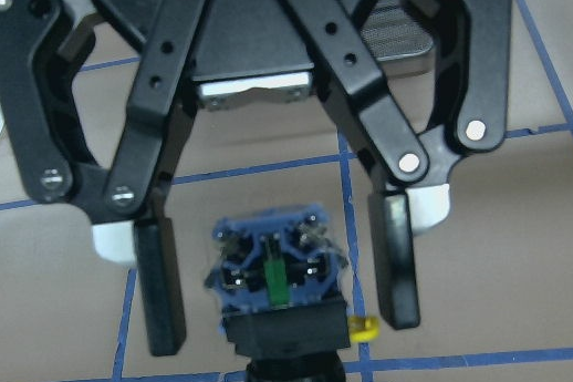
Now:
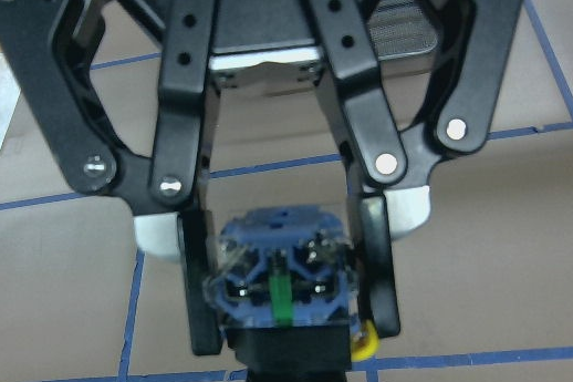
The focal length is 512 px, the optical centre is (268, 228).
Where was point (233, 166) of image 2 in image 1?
[228, 167]
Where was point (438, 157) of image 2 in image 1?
moved
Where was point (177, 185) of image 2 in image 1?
moved
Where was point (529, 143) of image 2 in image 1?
[524, 144]
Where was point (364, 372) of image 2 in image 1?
[359, 374]
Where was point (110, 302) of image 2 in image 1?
[104, 304]
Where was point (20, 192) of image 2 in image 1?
[14, 193]
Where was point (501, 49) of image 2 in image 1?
moved
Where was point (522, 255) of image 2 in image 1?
[517, 256]
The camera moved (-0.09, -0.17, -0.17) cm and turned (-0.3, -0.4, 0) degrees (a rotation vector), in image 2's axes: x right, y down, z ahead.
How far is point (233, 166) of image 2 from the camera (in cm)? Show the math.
Same point in image 1: (228, 167)
Lens distortion: small
With the camera's turn undone = (228, 167) rotated by (0.3, 0.4, 0) degrees = (232, 164)
Shift in y = 164 − 166 = -2 px, too small to triangulate
Depth by eye ≈ 60.7 cm
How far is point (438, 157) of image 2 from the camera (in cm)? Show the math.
Same point in image 1: it moved, so can't triangulate
Depth by eye ≈ 13.1 cm
